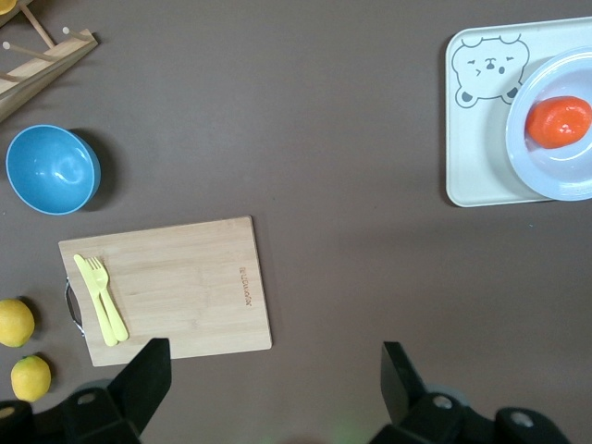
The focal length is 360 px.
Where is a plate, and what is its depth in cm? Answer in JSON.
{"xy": [558, 173], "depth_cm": 57.3}
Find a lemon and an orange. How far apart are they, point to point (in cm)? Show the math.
Lemon: at (17, 323), depth ≈ 60.1 cm
Orange: at (558, 120), depth ≈ 50.4 cm
Difference across the image ≈ 90.1 cm
Depth difference = 60.1 - 50.4 = 9.7 cm
Straight-line distance = √(difference across the image² + depth difference²) = √(90.1² + 9.7²) = 90.6 cm
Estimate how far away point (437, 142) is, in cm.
56.9
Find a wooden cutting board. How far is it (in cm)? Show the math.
Location: (186, 286)
Edges: (79, 306), (260, 282)
Size in pixels = √((260 - 79)² + (306 - 282)²) = 183 px
Physical size ≈ 32.2 cm
Distance from the camera = focal length · physical size / size in pixels = 360 · 32.2 / 183 = 63.3 cm
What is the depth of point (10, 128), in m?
0.578
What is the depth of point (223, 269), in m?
0.603
